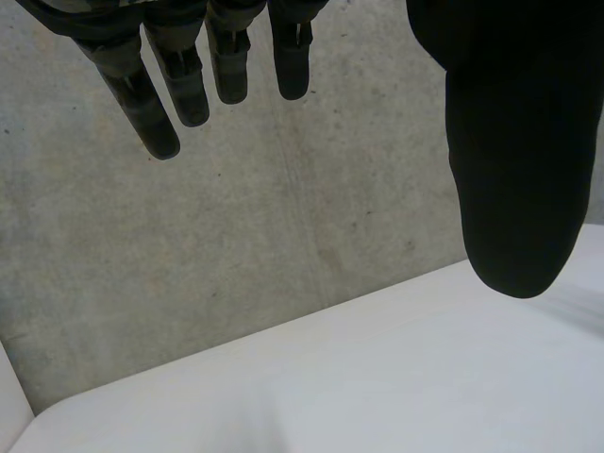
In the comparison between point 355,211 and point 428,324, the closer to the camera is point 428,324.
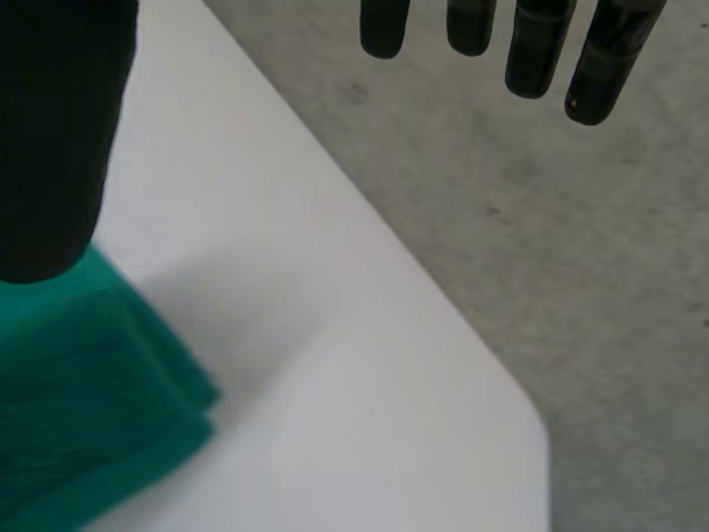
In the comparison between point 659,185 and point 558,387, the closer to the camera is point 659,185.
